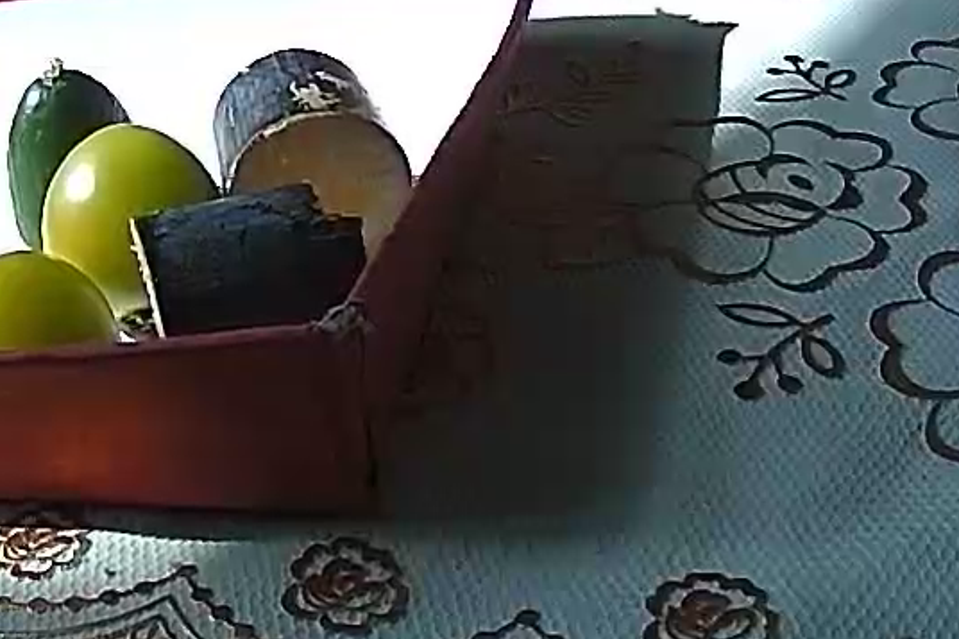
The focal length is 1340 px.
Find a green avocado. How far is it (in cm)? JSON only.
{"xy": [61, 106], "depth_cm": 26.5}
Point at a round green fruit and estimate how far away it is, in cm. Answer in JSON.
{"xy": [22, 301], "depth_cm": 21.0}
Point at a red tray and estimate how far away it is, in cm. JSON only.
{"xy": [260, 421], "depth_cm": 19.5}
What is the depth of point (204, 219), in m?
0.213
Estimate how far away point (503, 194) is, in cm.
27.7
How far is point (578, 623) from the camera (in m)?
0.183
